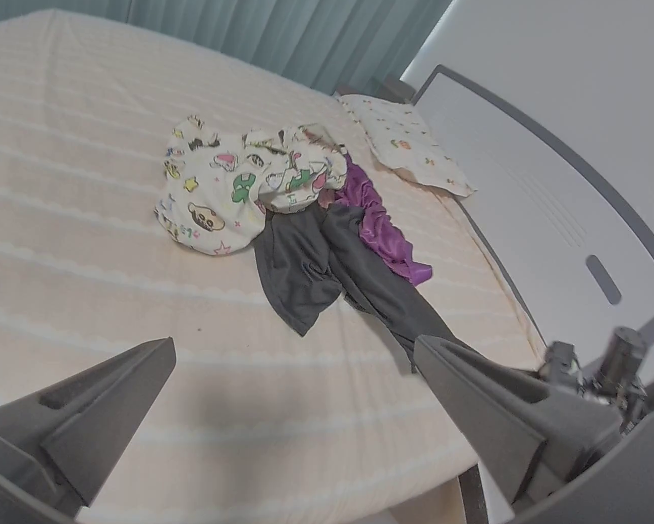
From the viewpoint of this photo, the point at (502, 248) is 0.83 m away.
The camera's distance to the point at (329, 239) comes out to 0.39 m.
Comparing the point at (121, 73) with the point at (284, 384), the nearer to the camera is the point at (284, 384).
